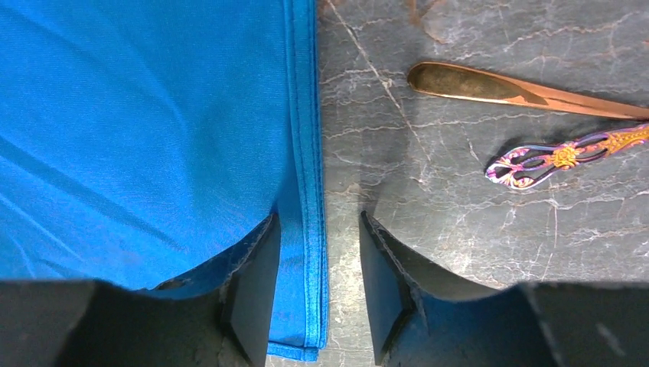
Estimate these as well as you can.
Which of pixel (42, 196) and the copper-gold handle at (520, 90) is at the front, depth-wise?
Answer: The copper-gold handle at (520, 90)
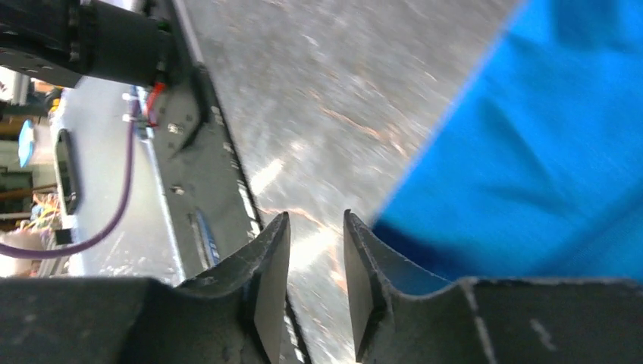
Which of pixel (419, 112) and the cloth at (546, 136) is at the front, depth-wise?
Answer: The cloth at (546, 136)
